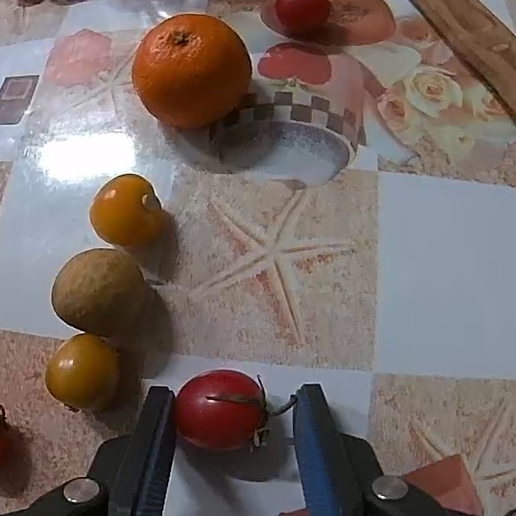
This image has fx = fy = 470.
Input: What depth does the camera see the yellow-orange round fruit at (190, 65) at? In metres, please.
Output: Measured from the camera, the yellow-orange round fruit at (190, 65) is 0.13 metres away.
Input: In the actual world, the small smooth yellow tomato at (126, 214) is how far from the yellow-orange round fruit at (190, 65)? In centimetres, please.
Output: A straight line from the small smooth yellow tomato at (126, 214) to the yellow-orange round fruit at (190, 65) would be 5 centimetres long.
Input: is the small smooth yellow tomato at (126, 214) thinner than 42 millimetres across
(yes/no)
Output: Yes
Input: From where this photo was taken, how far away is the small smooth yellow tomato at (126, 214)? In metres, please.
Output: The z-distance from the camera to the small smooth yellow tomato at (126, 214) is 0.13 metres.
